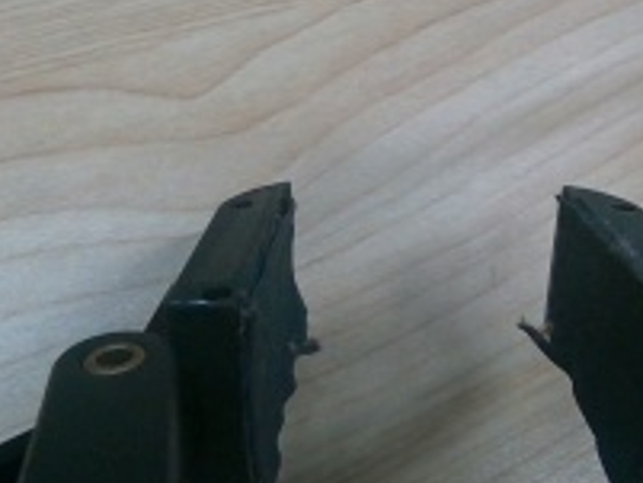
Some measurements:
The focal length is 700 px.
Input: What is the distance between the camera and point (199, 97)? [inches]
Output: about 5.5 inches
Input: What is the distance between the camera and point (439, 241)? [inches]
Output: about 5.1 inches
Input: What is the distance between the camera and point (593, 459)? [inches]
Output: about 4.5 inches
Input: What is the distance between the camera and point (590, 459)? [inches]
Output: about 4.5 inches
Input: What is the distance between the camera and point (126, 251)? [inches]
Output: about 4.9 inches
